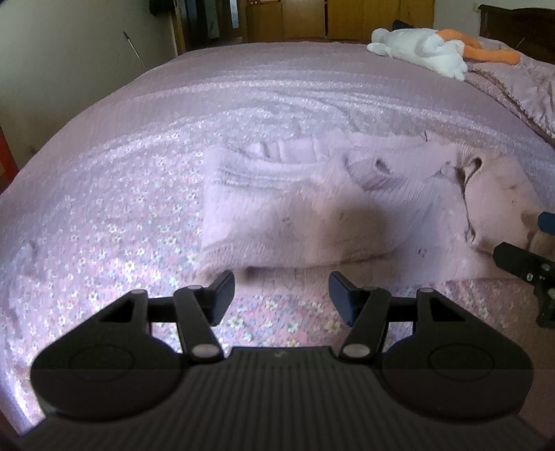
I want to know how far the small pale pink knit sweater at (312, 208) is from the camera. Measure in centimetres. 20.3 centimetres
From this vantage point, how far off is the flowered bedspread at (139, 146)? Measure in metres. 0.364 metres
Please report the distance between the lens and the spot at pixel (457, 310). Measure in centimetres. 7.2 centimetres
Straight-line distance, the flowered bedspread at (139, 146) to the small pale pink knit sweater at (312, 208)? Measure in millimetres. 319 millimetres
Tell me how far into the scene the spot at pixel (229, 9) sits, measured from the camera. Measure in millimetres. 2347 millimetres
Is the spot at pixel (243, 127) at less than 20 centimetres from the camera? no
